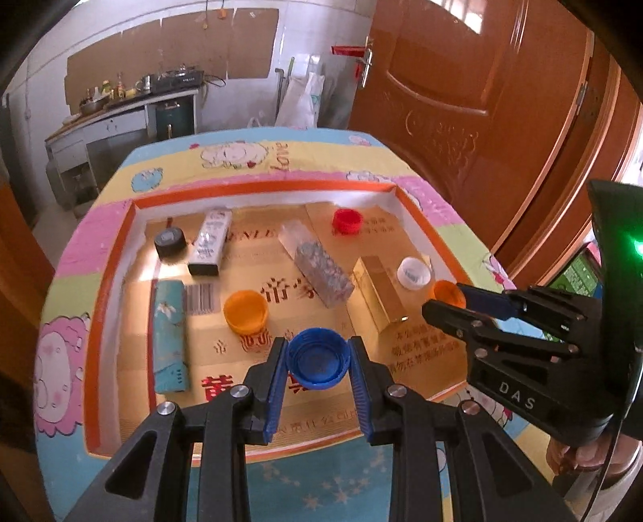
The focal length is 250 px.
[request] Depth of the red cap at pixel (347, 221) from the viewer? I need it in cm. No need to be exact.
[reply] 25 centimeters
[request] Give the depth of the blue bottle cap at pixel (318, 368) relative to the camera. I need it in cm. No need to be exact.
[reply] 11 centimeters
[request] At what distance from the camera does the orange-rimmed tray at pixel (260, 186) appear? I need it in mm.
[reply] 231 millimeters
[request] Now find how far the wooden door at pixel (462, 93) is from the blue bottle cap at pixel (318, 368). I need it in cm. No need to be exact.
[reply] 72 centimeters
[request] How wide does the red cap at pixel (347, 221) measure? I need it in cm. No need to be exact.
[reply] 3 centimeters
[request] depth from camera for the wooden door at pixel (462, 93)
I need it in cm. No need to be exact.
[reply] 42 centimeters
